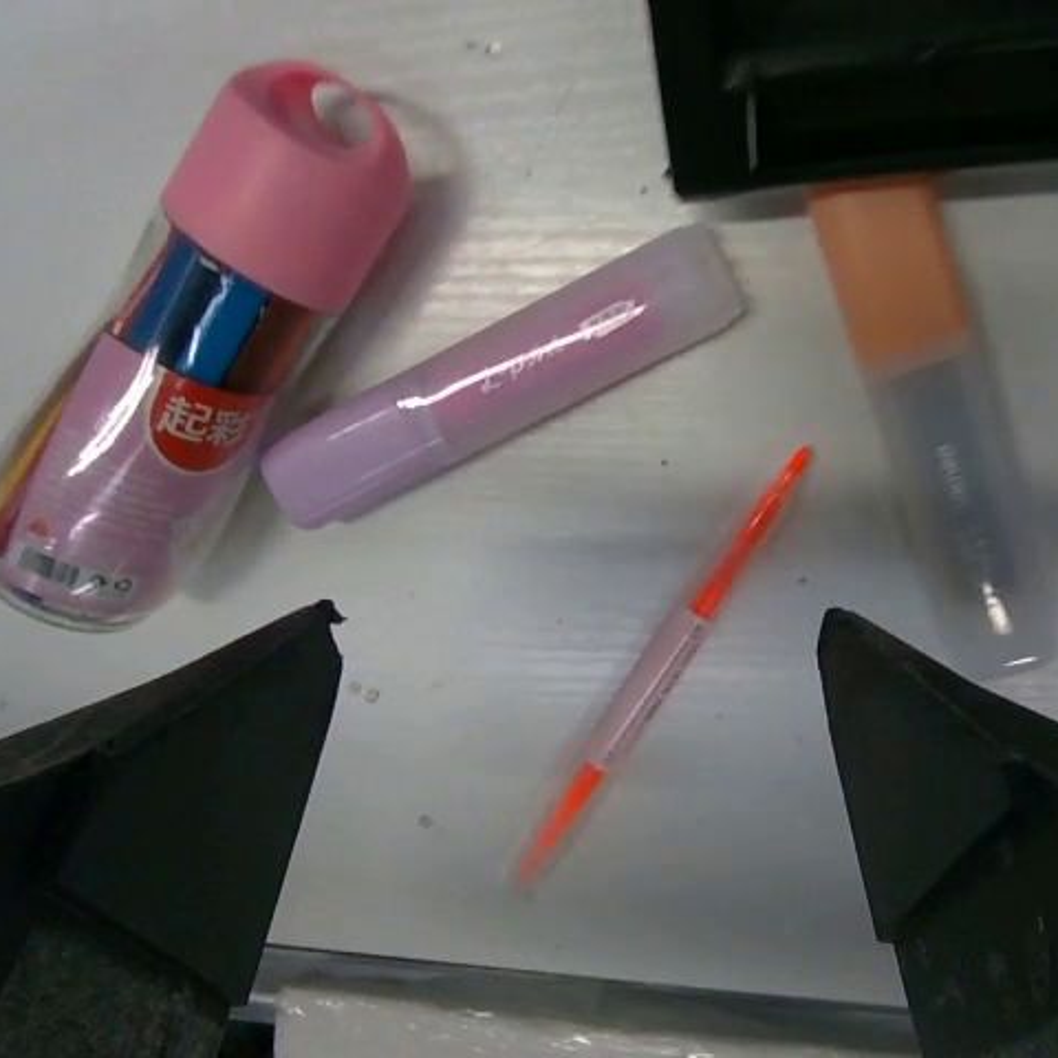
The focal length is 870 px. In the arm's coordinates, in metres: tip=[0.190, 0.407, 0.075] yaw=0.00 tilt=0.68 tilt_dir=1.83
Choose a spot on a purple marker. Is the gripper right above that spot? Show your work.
Purple marker: at (662, 298)
Where the gripper would land: (639, 547)
Gap right in the image ~ 0.007 m
Gap up in the image ~ 0.058 m
Image right, in the arm's axes = (cos(yaw), sin(yaw)) = (cos(0.00), sin(0.00)) = (1.000, 0.000)
Image up, in the arm's axes = (-sin(yaw), cos(yaw)) = (0.000, 1.000)
Move = gap right * image right + gap up * image up = 0.007 * (1.000, 0.000) + 0.058 * (0.000, 1.000) = (0.007, 0.058) m
Goal = tip + move = (0.190, 0.407) + (0.007, 0.058) = (0.197, 0.465) m
Length of the move = sqrt(0.007**2 + 0.058**2) = 0.058 m
Lined up (within 0.02 m)? 0.058 >= 0.02, so no
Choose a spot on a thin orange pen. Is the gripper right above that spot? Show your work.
Thin orange pen: at (675, 640)
Where the gripper would land: (639, 547)
Gap right in the image ~ 0.009 m
Gap up in the image ~ -0.023 m
Image right, in the arm's axes = (cos(yaw), sin(yaw)) = (cos(0.00), sin(0.00)) = (1.000, 0.000)
Image up, in the arm's axes = (-sin(yaw), cos(yaw)) = (0.000, 1.000)
Move = gap right * image right + gap up * image up = 0.009 * (1.000, 0.000) + (-0.023) * (0.000, 1.000) = (0.009, -0.023) m
Goal = tip + move = (0.190, 0.407) + (0.009, -0.023) = (0.199, 0.384) m
Length of the move = sqrt(0.009**2 + (-0.023)**2) = 0.025 m
Lined up (within 0.02 m)? 0.025 >= 0.02, so no
